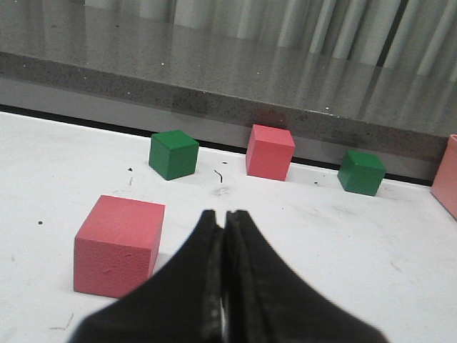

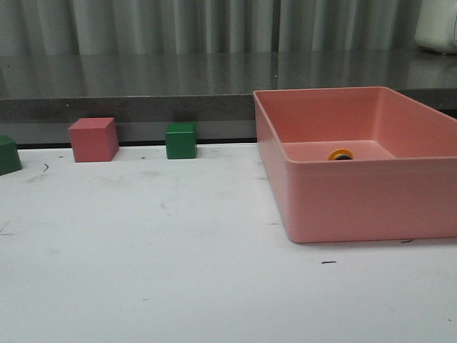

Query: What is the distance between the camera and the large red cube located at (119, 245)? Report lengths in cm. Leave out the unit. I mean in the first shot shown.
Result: 26.8
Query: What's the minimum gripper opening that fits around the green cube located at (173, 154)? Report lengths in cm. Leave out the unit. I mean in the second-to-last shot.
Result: 6.6
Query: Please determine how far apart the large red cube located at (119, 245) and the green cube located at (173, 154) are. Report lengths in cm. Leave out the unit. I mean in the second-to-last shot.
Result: 20.0
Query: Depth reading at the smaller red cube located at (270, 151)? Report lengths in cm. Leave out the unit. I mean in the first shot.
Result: 50.7
